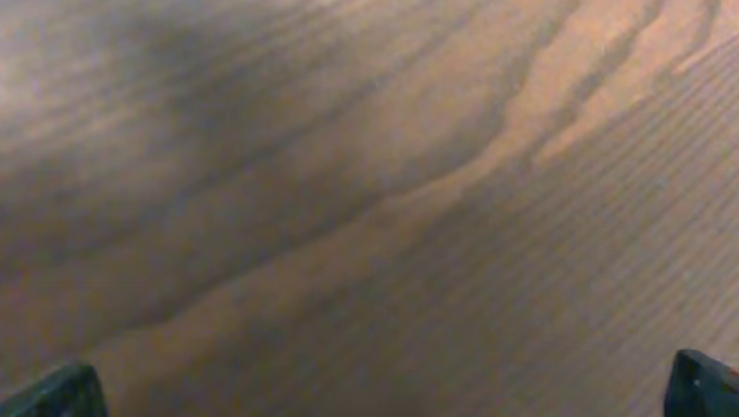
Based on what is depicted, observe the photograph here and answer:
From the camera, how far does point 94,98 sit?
0.172 metres

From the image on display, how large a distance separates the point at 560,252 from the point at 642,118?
66mm

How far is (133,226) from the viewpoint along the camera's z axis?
160 millimetres

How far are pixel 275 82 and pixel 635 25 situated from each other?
144 mm

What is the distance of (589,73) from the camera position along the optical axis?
20.9cm

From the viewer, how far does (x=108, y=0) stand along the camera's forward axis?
186mm

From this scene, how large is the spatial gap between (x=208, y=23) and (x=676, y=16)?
183mm

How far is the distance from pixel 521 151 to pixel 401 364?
82 millimetres

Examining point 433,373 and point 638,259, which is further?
point 638,259

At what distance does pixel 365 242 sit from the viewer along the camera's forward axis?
0.169m

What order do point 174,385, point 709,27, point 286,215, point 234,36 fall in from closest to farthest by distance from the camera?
point 174,385 < point 286,215 < point 234,36 < point 709,27

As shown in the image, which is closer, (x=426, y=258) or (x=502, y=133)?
(x=426, y=258)

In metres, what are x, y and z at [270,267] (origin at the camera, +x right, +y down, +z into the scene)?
(-0.028, 0.016, 0.162)

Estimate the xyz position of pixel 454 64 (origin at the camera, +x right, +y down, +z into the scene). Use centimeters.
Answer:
(3.0, -5.0, 20.0)

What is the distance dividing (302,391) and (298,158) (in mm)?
68

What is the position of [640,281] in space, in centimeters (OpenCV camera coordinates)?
(8.6, 2.3, 18.0)

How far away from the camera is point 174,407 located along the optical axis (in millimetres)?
144

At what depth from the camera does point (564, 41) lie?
0.212 meters

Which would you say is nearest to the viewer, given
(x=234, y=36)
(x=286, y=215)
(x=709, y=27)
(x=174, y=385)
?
(x=174, y=385)

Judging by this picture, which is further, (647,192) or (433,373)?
(647,192)

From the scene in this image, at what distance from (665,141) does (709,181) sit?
21mm

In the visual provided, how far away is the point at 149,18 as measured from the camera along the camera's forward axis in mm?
186

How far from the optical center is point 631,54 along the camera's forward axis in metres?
0.216
